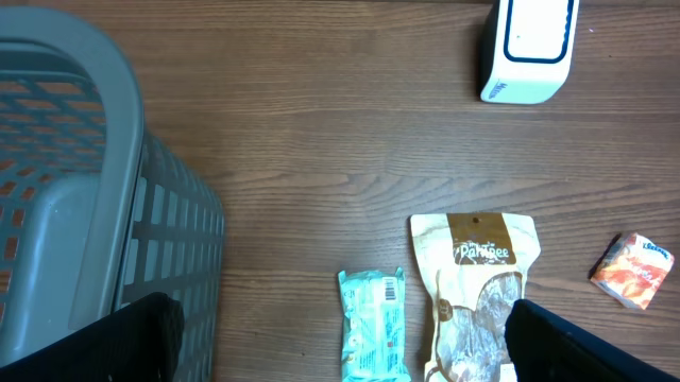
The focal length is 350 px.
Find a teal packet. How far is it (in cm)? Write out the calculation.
Location: (372, 290)
Edges: (343, 328), (404, 324)
Span in the image = √((404 − 343)² + (328 − 324)²) = 61 px
Physical span ≈ 6.8 cm
Distance from the camera = focal length × physical span / span in the image = 350 × 6.8 / 61 = 39.0 cm
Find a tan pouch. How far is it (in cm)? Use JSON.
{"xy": [478, 248], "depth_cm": 39.0}
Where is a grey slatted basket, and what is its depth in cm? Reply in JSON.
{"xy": [112, 216], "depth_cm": 13.1}
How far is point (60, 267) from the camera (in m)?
0.380
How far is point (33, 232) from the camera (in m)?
0.378
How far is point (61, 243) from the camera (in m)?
0.385
